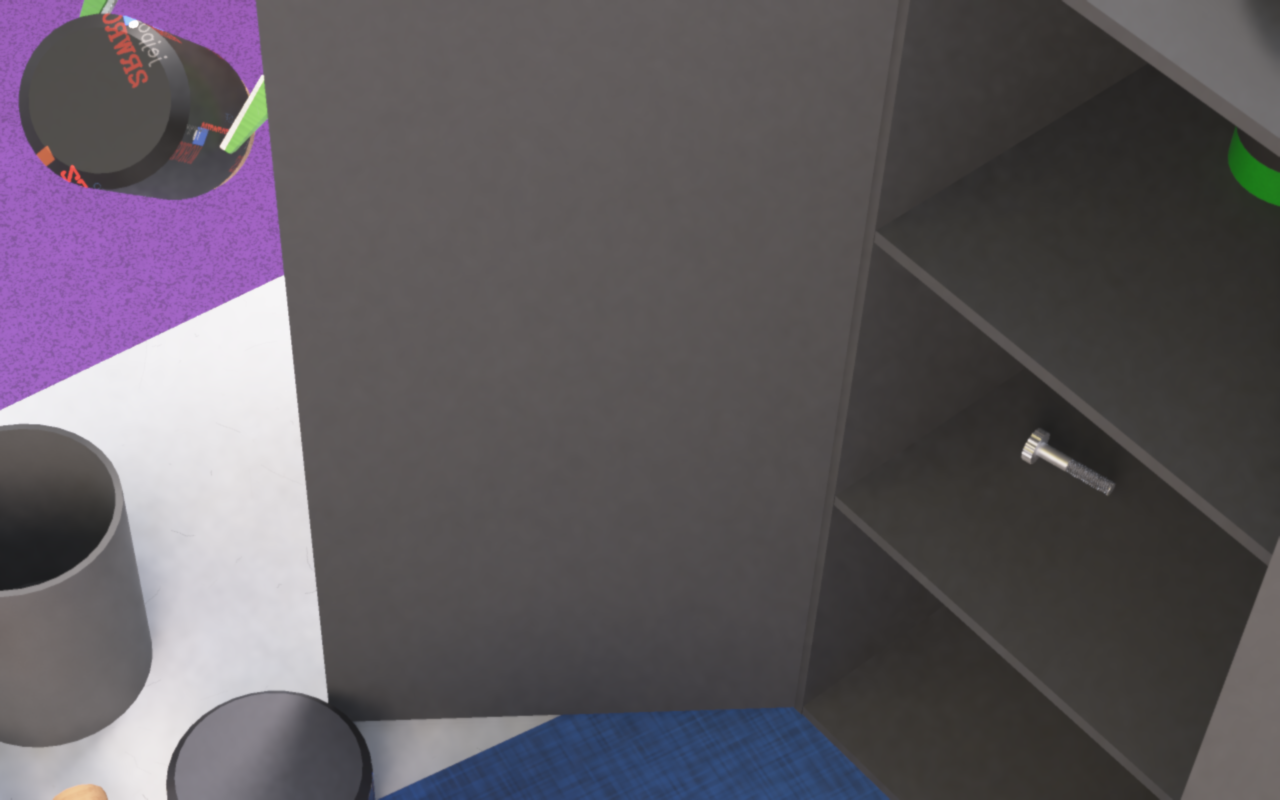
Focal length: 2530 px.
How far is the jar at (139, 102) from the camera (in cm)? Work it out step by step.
Real span ≈ 6.5 cm
Edge pixels: (110, 190), (163, 31)
Span in pixels = sqrt((163 - 110)^2 + (190 - 31)^2) = 168 px
Depth = focal length * real span / span in pixels = 2530 * 6.5 / 168 = 97.9 cm
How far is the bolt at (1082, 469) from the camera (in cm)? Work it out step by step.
Real span ≈ 3.8 cm
Edge pixels: (1027, 441), (1114, 485)
Span in pixels = sqrt((1114 - 1027)^2 + (485 - 441)^2) = 97 px
Depth = focal length * real span / span in pixels = 2530 * 3.8 / 97 = 99.1 cm
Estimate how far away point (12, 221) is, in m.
2.47
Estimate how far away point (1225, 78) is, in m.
0.72
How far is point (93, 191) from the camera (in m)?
2.50
